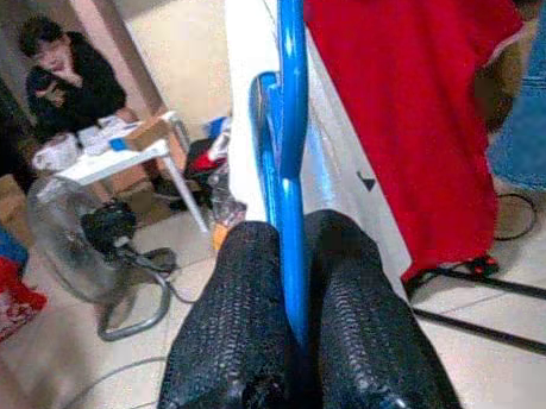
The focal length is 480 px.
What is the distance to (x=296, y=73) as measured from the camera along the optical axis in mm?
76

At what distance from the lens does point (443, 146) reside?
2.999ft

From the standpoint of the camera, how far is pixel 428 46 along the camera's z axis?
85.1 centimetres

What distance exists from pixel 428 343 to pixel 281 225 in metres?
0.027

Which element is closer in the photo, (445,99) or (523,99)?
(523,99)

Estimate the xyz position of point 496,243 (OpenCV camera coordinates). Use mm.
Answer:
(519, 89, 1141)

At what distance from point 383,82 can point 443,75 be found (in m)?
0.107

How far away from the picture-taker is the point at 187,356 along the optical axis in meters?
0.062

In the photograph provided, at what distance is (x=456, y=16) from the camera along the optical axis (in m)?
0.828

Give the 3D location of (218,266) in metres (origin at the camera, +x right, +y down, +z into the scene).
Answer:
(-0.009, 0.010, 0.077)

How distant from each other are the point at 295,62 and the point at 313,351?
0.145ft

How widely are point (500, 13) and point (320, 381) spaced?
2.982ft

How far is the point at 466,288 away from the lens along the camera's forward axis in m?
1.077

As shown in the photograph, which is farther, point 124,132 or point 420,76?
point 124,132

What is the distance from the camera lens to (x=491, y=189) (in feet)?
3.173

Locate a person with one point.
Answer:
(69, 80)

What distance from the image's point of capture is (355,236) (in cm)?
8.7

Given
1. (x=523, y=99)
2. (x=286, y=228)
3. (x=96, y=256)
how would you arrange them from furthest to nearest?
(x=96, y=256)
(x=523, y=99)
(x=286, y=228)
